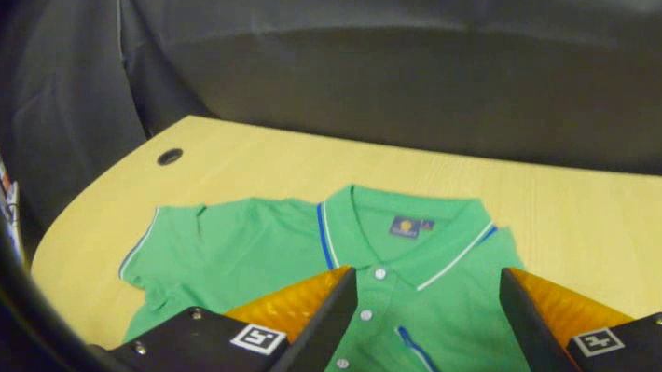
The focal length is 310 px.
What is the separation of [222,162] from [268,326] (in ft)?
1.20

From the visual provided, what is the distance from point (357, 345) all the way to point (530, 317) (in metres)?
0.14

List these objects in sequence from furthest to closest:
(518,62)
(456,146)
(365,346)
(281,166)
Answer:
(281,166) → (456,146) → (518,62) → (365,346)

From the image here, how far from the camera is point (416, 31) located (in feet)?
0.89

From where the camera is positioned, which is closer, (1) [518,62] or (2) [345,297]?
(2) [345,297]

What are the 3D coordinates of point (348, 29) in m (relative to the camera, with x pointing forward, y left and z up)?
(0.312, -0.009, 0.208)

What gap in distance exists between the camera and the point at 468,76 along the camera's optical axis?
0.924 feet

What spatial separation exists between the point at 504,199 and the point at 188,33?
23.34 inches

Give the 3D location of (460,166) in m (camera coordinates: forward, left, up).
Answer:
(0.343, -0.158, 0.026)

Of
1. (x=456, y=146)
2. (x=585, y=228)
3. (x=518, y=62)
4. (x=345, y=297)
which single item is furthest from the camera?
(x=456, y=146)

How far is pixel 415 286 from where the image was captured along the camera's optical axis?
0.23 metres

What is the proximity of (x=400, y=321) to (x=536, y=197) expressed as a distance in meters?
0.21

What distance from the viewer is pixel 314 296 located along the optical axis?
128 mm

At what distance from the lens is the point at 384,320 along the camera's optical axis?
209 millimetres

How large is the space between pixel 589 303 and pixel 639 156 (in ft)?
1.11

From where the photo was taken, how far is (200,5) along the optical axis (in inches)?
15.62

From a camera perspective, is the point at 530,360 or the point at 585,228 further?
the point at 585,228

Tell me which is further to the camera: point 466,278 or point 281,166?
point 281,166

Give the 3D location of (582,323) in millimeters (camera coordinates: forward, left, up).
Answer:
(70, -83, -65)

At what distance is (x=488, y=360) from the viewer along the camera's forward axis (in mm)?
159

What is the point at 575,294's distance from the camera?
9.0 cm

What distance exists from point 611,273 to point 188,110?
76.7 cm

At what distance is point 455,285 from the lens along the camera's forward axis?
0.729 ft
